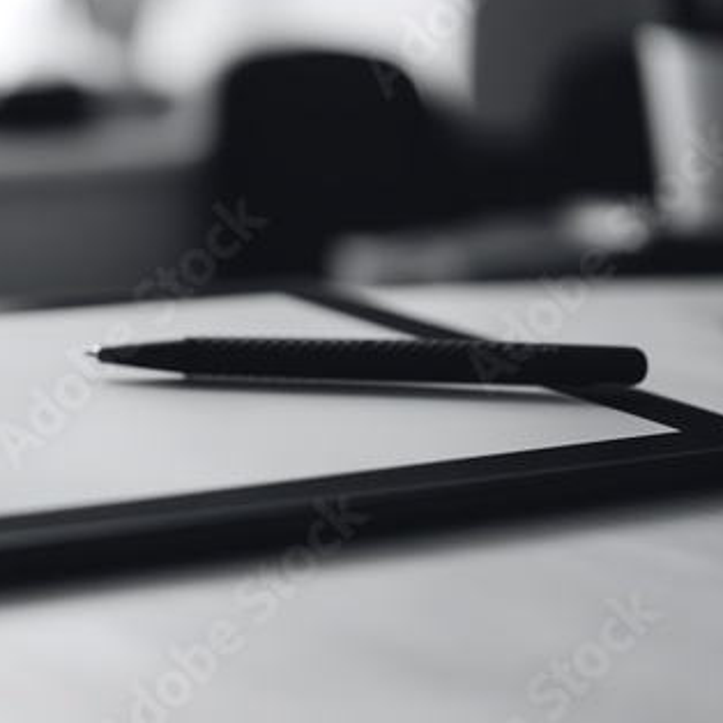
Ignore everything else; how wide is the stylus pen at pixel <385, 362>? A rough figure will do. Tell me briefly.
Just about 1 centimeter.
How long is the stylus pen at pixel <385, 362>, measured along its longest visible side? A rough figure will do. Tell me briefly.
I'd guess 14 centimeters.
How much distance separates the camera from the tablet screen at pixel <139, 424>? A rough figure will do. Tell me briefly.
57 centimeters.
